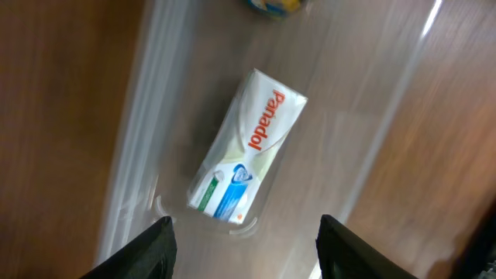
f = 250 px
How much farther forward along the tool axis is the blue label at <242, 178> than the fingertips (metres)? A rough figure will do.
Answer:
0.10
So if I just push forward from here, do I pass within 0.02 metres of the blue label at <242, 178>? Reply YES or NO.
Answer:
NO
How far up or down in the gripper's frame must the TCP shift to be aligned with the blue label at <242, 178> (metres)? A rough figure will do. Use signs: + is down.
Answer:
0.04
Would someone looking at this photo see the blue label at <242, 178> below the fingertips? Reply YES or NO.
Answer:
NO
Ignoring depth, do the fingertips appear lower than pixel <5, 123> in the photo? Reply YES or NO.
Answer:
YES
